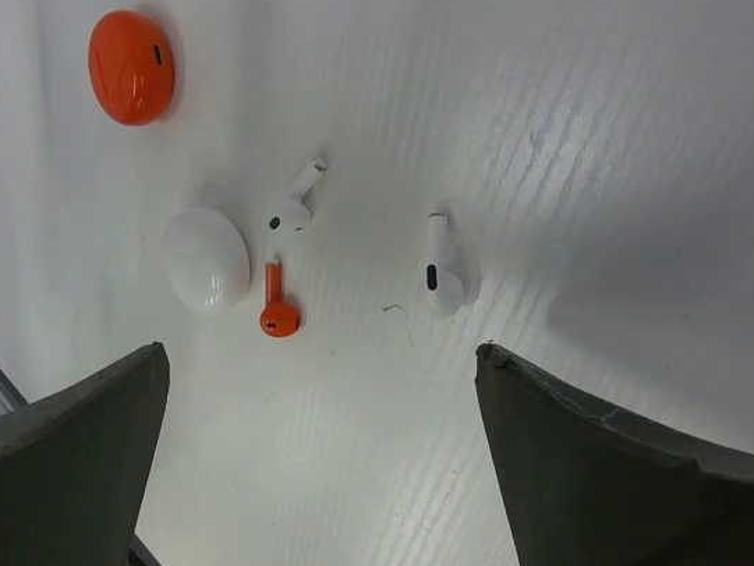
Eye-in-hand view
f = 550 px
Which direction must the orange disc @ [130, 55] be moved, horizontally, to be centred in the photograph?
right
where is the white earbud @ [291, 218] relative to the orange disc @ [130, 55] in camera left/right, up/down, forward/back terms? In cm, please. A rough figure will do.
7 to the right, 7 down, 3 back
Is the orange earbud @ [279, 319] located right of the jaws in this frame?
Nope.
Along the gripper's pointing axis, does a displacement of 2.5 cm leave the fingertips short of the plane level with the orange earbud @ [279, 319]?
Yep.
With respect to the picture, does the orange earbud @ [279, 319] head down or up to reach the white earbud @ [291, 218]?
up
